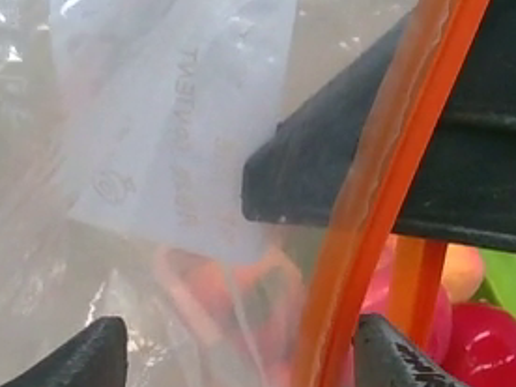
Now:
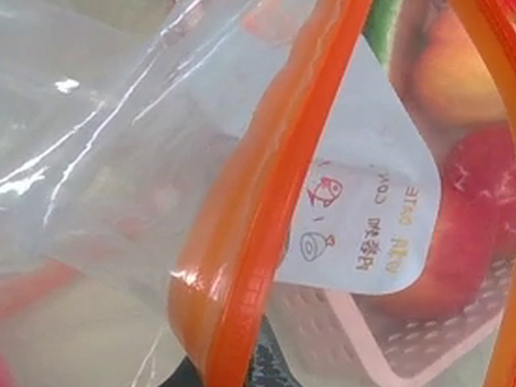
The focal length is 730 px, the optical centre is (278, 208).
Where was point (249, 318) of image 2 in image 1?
moved
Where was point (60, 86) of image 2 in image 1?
hidden
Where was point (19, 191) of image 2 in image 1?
out of view
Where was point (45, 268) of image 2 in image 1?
out of view
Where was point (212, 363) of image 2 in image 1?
on the gripper
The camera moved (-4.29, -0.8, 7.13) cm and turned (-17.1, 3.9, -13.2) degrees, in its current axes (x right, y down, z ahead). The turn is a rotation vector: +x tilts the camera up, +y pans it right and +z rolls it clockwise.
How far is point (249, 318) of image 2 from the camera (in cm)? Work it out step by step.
Same point in image 1: it moved, so can't triangulate
Depth ≈ 10.3 cm
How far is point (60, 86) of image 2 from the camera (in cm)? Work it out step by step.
Same point in image 1: hidden, so can't triangulate
Depth ≈ 34.4 cm
